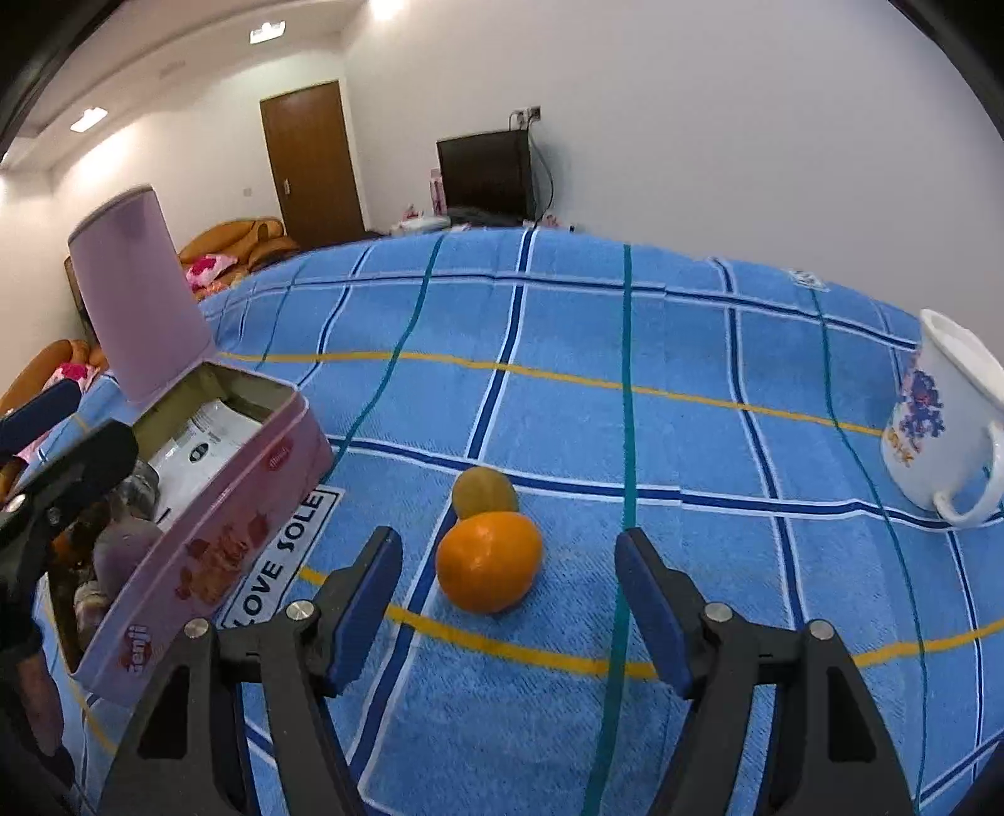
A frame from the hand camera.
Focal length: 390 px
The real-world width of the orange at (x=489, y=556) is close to 3.6cm.
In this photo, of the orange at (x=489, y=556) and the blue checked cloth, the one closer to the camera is the orange.
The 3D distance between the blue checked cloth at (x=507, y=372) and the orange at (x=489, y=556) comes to 14.0cm.
